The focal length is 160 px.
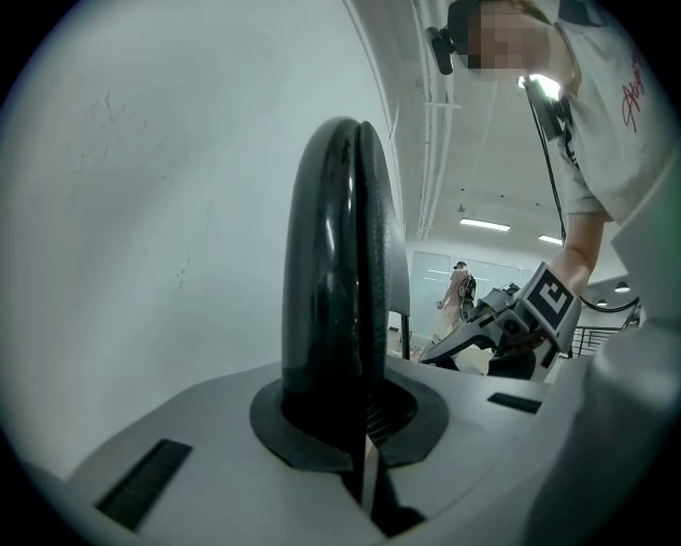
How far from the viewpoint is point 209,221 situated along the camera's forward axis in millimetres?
199

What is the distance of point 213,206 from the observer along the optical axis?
0.654ft

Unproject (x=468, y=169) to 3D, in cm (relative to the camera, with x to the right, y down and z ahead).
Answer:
(276.4, -223.7, 260.4)

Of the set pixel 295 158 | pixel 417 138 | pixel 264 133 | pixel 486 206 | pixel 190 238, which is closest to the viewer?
pixel 190 238

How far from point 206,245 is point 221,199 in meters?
0.074

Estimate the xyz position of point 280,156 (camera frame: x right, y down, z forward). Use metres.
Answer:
(-0.127, -0.245, 0.287)

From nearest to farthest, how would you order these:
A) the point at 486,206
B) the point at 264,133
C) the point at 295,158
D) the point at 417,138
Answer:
the point at 264,133, the point at 295,158, the point at 417,138, the point at 486,206

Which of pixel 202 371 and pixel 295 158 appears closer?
pixel 202 371

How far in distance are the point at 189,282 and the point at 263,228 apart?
0.164m

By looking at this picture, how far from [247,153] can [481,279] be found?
5438mm

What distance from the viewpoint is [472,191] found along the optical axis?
309.1cm

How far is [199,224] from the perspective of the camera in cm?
18.6

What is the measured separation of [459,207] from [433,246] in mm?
1327

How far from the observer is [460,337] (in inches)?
6.73

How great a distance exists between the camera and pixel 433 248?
14.322 feet

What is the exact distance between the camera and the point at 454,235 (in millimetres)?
4139

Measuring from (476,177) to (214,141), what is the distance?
4.540 metres

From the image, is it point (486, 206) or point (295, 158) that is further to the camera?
point (486, 206)

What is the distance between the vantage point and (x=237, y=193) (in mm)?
229

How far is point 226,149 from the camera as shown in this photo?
0.187 metres

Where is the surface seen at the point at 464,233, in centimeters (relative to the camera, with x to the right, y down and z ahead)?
(364.0, -117.4, 402.6)

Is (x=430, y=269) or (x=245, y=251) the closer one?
(x=245, y=251)

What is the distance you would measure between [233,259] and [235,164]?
0.526 feet
